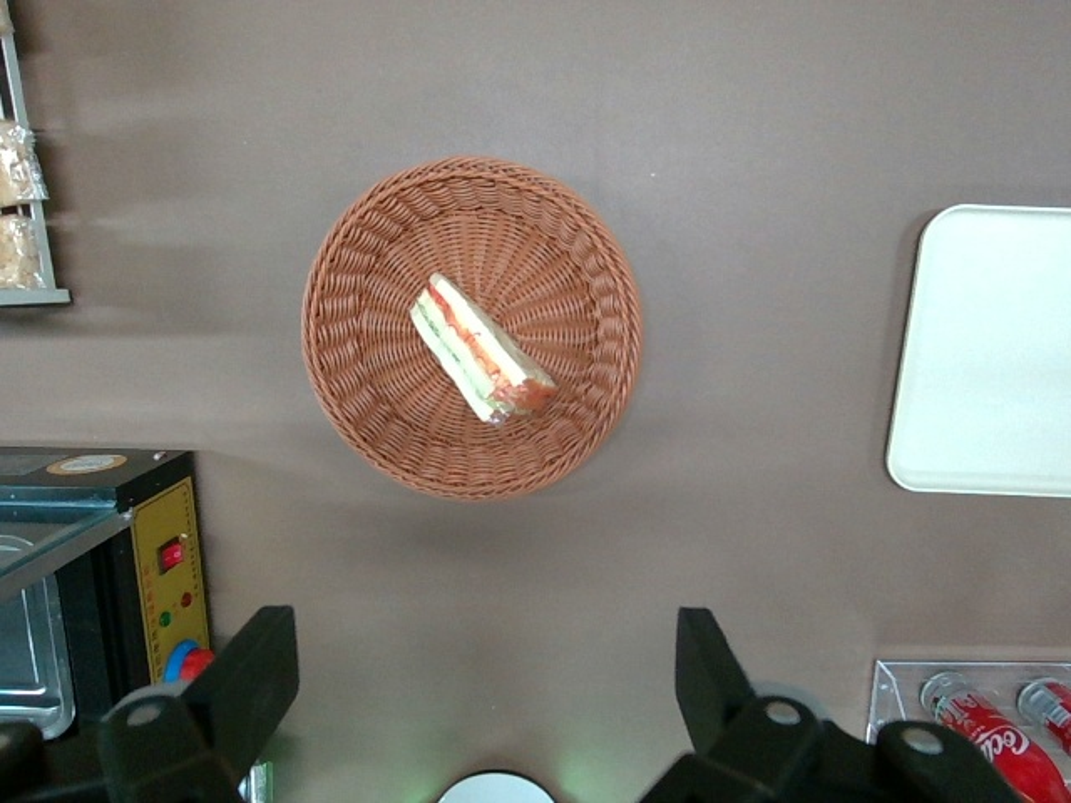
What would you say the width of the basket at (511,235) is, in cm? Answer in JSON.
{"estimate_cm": 28.9}
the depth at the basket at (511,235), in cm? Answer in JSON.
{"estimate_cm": 57.8}
